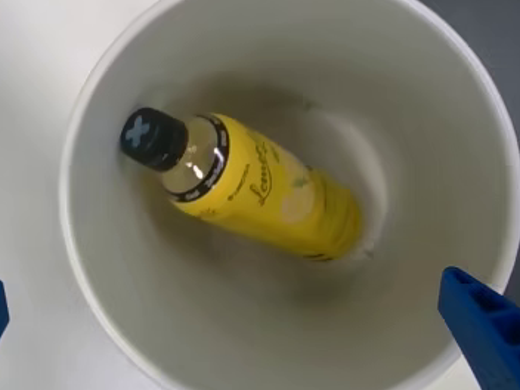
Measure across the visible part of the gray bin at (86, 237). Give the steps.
Actual span ≈ 20.7 cm
Edge pixels: (161, 382), (417, 3)
Apparent span = √((417 − 161)² + (382 − 3)²) = 457 px
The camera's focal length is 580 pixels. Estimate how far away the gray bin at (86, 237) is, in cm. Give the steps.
Distance from the camera = focal length × actual span ÷ apparent span = 580 × 20.7 ÷ 457 = 26.3 cm
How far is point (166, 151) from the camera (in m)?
0.314
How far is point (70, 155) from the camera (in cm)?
28.0
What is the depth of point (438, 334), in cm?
25.6
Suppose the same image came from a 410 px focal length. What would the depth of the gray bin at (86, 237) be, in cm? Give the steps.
Distance from the camera = focal length × actual span ÷ apparent span = 410 × 20.7 ÷ 457 = 18.6 cm
